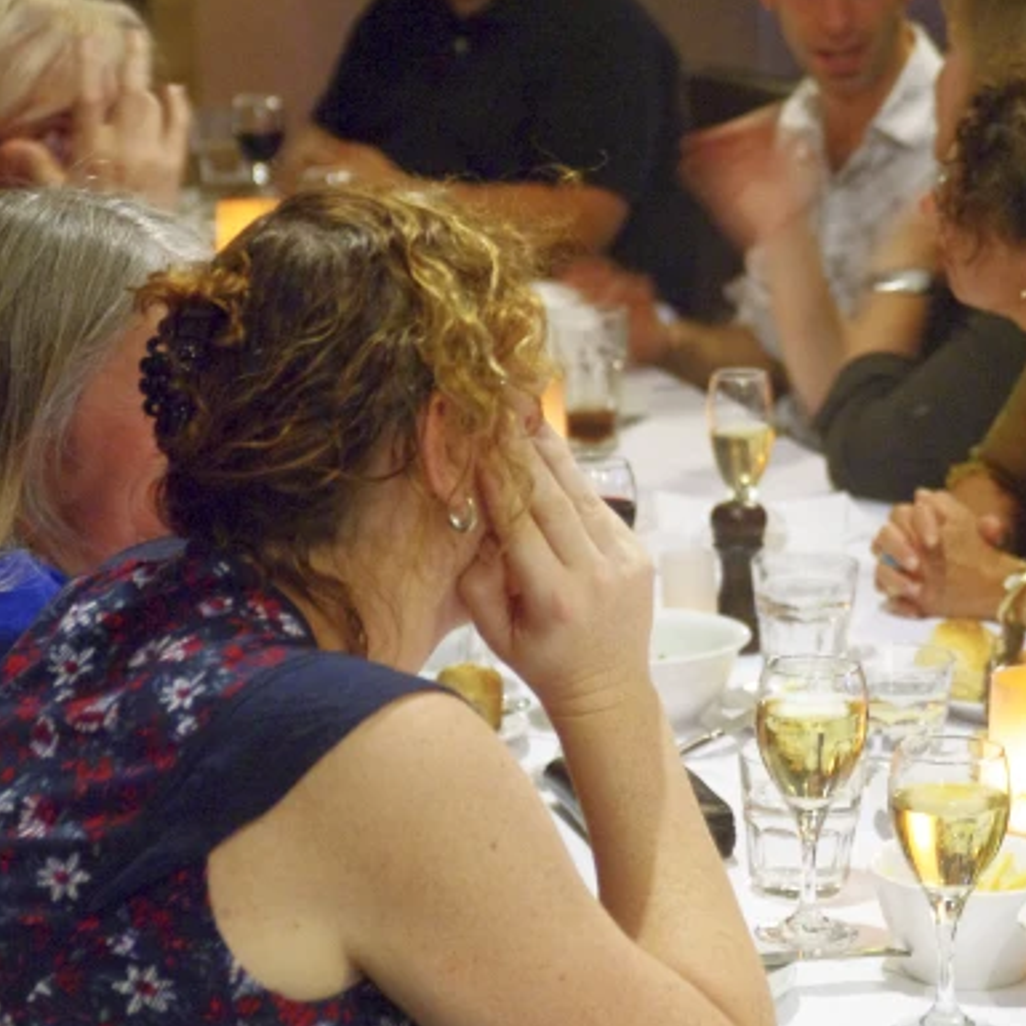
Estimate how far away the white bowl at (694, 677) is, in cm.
219.5
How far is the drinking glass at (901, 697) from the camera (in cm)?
208.2
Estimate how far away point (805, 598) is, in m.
2.273
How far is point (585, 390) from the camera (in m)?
3.225
